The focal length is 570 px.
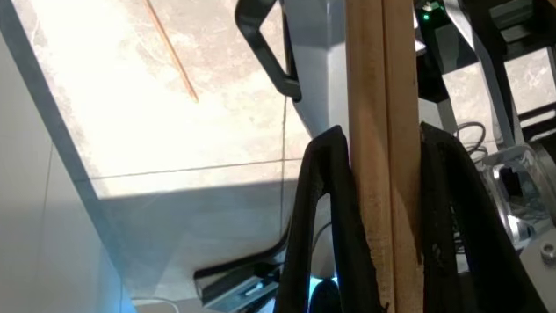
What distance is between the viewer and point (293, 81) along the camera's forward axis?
680 millimetres

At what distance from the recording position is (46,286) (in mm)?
800

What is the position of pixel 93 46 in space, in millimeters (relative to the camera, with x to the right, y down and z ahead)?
(-273, -164, 891)

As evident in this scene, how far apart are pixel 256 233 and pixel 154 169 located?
38.1 cm

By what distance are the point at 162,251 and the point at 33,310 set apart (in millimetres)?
694

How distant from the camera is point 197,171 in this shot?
1190 millimetres

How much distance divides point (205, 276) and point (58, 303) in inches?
29.78

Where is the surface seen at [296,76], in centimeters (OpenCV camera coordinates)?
(2.3, -9.3, 67.3)

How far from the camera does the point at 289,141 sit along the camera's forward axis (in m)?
1.166

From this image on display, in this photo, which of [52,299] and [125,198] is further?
[125,198]

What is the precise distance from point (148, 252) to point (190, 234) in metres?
0.121

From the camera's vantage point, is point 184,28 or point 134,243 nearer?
point 184,28

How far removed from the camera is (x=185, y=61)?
94.9cm

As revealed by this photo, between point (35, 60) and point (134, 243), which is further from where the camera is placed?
point (134, 243)

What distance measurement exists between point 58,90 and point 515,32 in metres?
0.692

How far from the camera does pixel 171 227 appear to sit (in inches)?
53.12

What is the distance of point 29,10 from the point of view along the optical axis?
82.5cm

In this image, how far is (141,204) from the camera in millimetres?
1248

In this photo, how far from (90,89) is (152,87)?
0.096 meters

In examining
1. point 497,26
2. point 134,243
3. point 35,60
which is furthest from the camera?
point 134,243

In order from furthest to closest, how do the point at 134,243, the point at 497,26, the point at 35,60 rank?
the point at 134,243 → the point at 35,60 → the point at 497,26

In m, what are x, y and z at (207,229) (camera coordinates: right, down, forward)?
(-0.165, 0.174, 1.386)

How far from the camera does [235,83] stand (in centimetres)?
100.8
